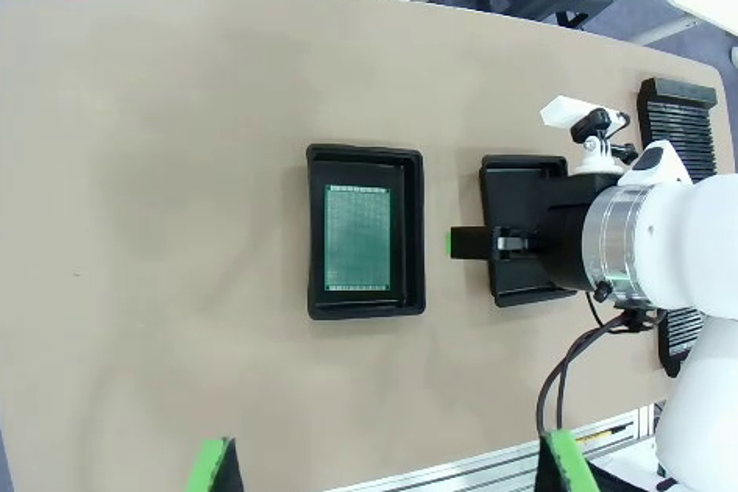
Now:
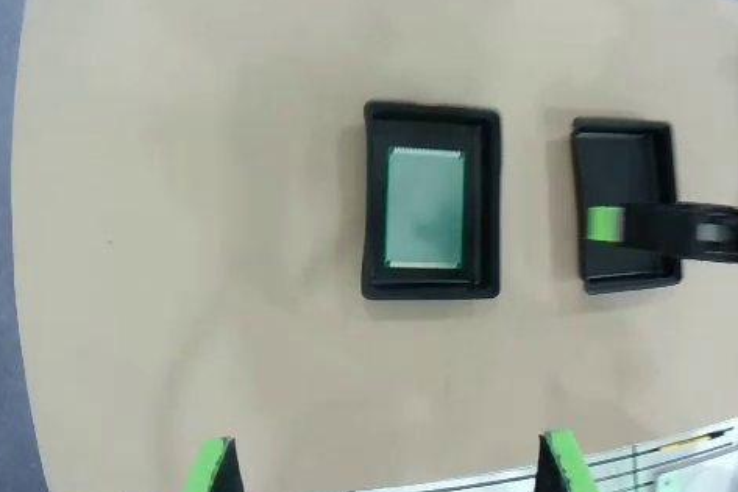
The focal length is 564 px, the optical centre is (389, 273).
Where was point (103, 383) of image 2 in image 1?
[71, 408]
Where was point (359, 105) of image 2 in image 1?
[300, 148]
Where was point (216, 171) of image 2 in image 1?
[172, 208]
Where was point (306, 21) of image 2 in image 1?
[251, 71]
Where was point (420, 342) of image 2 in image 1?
[357, 357]
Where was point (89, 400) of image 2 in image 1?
[58, 426]
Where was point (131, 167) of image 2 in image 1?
[94, 205]
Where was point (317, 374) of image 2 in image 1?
[268, 389]
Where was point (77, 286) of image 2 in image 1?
[44, 317]
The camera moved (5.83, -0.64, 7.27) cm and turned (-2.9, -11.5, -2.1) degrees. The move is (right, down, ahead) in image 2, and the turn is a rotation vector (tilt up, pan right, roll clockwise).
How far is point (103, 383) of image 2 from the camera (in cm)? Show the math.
Match in image 1: (71, 408)
Lens distortion: too large to triangulate
Depth ≈ 51.2 cm
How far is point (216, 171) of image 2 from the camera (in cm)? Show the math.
Match in image 1: (172, 208)
Lens distortion: too large to triangulate
Depth ≈ 52.0 cm
